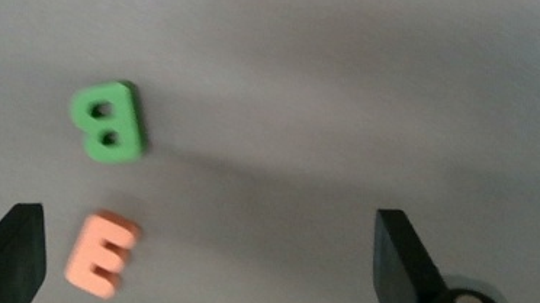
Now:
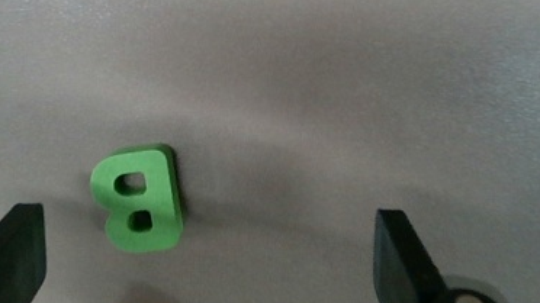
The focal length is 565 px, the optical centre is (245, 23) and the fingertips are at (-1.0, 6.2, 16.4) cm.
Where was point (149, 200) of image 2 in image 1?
[117, 123]
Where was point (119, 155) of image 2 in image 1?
[90, 89]
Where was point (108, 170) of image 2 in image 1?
[81, 100]
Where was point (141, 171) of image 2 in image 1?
[109, 101]
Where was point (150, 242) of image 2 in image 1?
[120, 156]
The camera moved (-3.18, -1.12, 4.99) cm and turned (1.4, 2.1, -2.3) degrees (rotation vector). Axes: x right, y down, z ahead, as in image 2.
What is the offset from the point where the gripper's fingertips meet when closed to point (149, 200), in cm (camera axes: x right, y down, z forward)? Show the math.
Same point in image 1: (117, 123)
Lens distortion: small
With the camera's turn undone = (117, 123) rotated by (-1.4, -2.1, 2.3) degrees = (90, 133)
Shift in y = 133 - 200 = -67 px
Pixels from centre = 133 - 23 = 110 px
Depth = (focal length * move down - pixels from centre * move ahead) / shift = (565 * (-1.12) - 110 * 4.99) / (-67) = (-632.8 - 548.9) / (-67) = -1181.7 / (-67) = 17.6 cm
Right of the camera = (x - centre x) * depth / focal length = (149 - 245) * 17.6 / 565 = -3.0 cm
Down from the camera = (y - centre y) * depth / focal length = (200 - 23) * 17.6 / 565 = 5.5 cm
From the fingertips = (right, down, depth) - fingertips = (-3.0, 5.5, 17.6) - (-1.0, 6.2, 16.4) = (-2.0, -0.7, 1.2) cm
Would closing now pinch that exact spot? maybe
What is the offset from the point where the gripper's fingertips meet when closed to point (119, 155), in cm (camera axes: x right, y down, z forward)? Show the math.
Same point in image 1: (90, 89)
Lens distortion: small
With the camera's turn undone = (90, 89) rotated by (-1.4, -2.1, 2.3) degrees = (64, 97)
Shift in y = 97 - 155 = -58 px
Pixels from centre = 97 - 23 = 74 px
Depth = (focal length * move down - pixels from centre * move ahead) / shift = (565 * (-1.12) - 74 * 4.99) / (-58) = (-632.8 - 369.26) / (-58) = -1002.06 / (-58) = 17.3 cm
Right of the camera = (x - centre x) * depth / focal length = (119 - 245) * 17.3 / 565 = -3.9 cm
Down from the camera = (y - centre y) * depth / focal length = (155 - 23) * 17.3 / 565 = 4.0 cm
From the fingertips = (right, down, depth) - fingertips = (-3.9, 4.0, 17.3) - (-1.0, 6.2, 16.4) = (-2.9, -2.2, 0.9) cm
Would closing now pinch that exact spot? no
